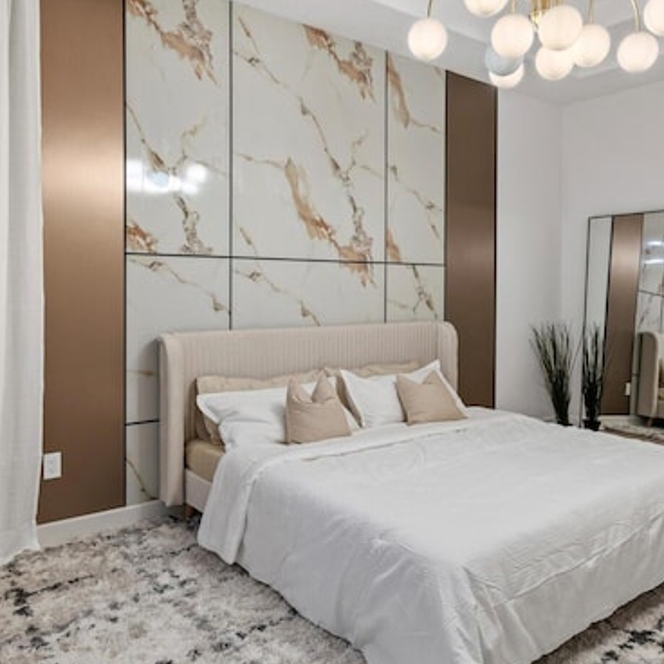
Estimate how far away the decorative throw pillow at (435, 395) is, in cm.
357.8
